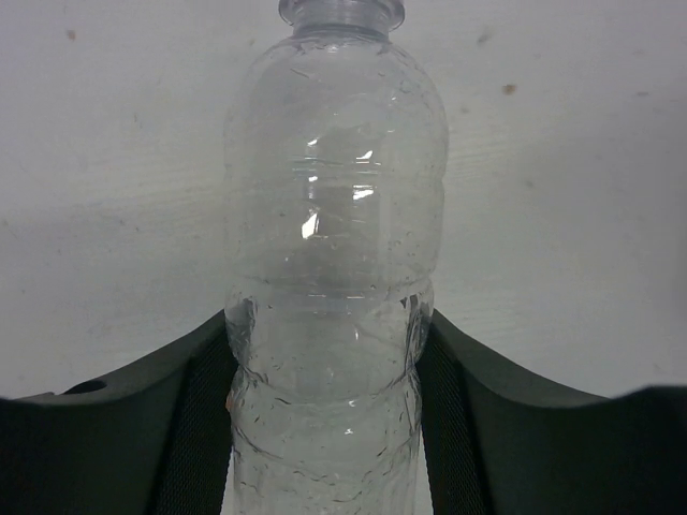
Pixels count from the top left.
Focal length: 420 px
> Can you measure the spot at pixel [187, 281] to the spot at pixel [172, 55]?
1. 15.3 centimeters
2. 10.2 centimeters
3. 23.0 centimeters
2
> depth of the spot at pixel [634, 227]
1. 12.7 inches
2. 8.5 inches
2
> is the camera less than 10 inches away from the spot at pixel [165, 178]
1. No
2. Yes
2
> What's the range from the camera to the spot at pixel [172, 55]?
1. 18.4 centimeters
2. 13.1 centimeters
1
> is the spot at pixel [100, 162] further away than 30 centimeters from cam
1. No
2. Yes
1
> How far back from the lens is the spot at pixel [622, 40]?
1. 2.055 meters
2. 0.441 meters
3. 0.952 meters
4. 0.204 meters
4
